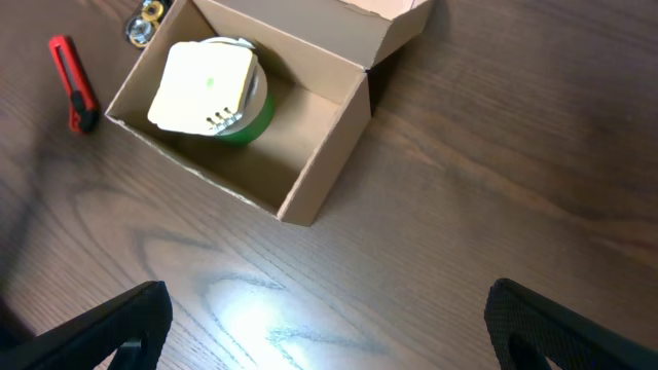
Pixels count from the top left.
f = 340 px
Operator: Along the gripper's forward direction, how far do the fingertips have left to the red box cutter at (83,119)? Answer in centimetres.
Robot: About 32.5 cm.
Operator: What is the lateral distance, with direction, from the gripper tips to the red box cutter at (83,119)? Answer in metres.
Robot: 0.298 m to the left.
